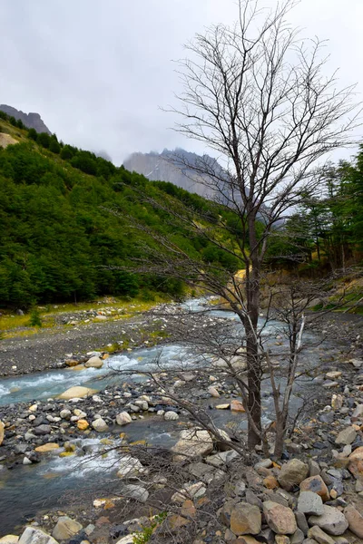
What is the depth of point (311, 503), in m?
3.215
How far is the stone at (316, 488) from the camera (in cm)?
341.6
